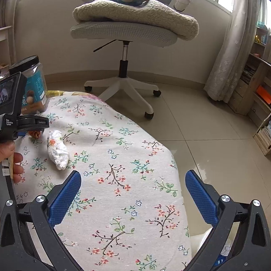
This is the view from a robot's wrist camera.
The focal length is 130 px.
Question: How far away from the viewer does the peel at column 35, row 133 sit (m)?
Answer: The peel at column 35, row 133 lies at roughly 0.223 m from the camera.

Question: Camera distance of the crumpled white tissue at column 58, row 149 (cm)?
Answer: The camera is separated from the crumpled white tissue at column 58, row 149 by 19.9 cm.

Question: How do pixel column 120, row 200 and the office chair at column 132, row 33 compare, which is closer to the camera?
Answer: Of pixel column 120, row 200 and the office chair at column 132, row 33, nearest the camera position is pixel column 120, row 200.

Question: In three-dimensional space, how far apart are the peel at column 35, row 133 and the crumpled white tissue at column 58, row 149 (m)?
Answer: The straight-line distance between the peel at column 35, row 133 and the crumpled white tissue at column 58, row 149 is 0.094 m.

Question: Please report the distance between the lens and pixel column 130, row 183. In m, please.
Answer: Pixel column 130, row 183 sits 0.203 m from the camera.

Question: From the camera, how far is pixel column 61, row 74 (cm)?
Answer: Measured from the camera, pixel column 61, row 74 is 97.5 cm away.

